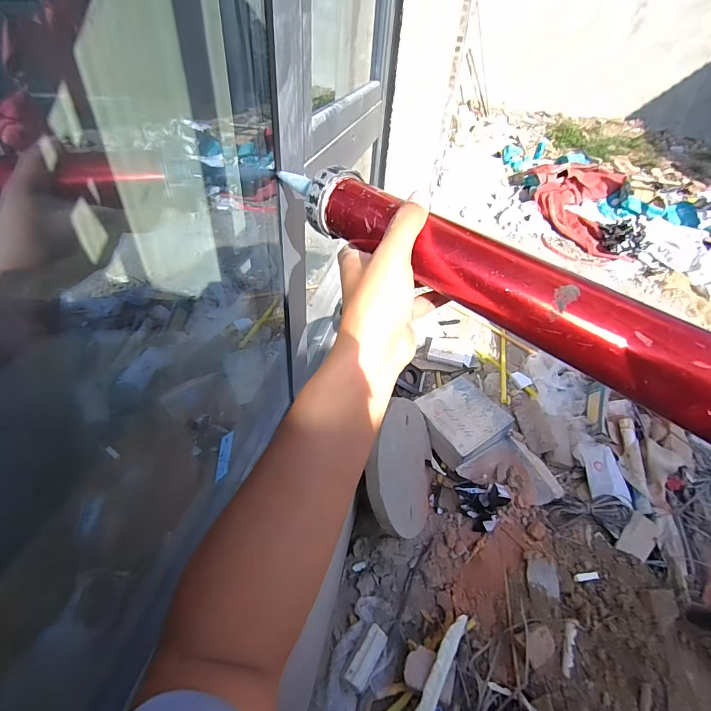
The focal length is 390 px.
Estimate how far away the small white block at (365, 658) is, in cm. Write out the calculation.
Edges: (382, 629), (352, 686)
Physical span ≈ 20.8 cm
Span in the image = √((382 - 352)² + (686 - 629)²) = 64 px
Depth = focal length · physical span / span in the image = 390 · 20.8 / 64 = 126.8 cm
